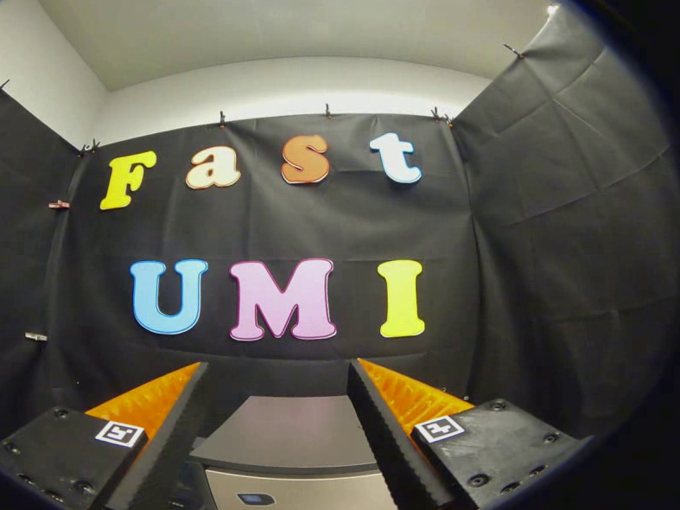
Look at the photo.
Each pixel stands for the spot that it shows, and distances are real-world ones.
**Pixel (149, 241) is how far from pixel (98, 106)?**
About 194.3 centimetres apart.

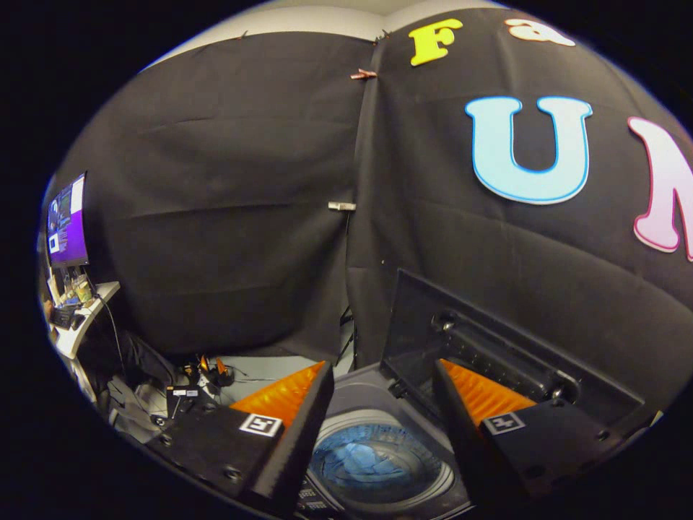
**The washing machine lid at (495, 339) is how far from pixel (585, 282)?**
About 29.5 centimetres apart.

